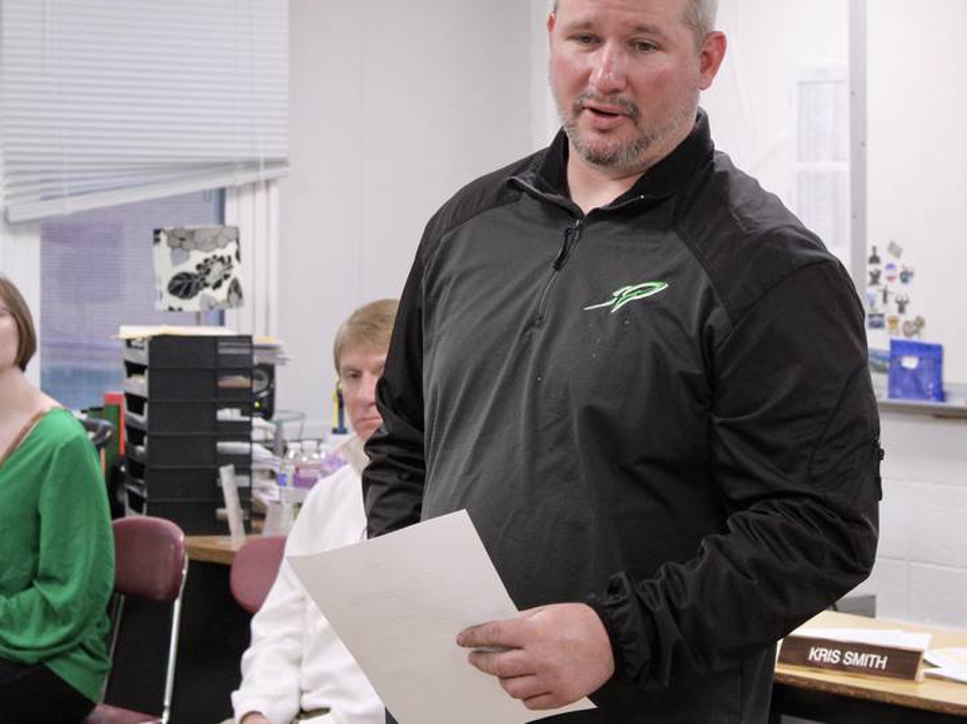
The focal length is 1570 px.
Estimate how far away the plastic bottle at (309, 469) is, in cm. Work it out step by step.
Endpoints: (311, 443), (307, 490)
Actual size: about 12.4 cm
Size in the image = sqrt((311 - 307)^2 + (490 - 443)^2) = 47 px
Distance = focal length * actual size / size in the image = 1570 * 12.4 / 47 = 414.2 cm
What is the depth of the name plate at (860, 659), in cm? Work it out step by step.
Endpoints: (780, 647), (921, 665)
Actual size: about 23.8 cm
Size in the image = sqrt((921 - 780)^2 + (665 - 647)^2) = 142 px
Distance = focal length * actual size / size in the image = 1570 * 23.8 / 142 = 263.1 cm
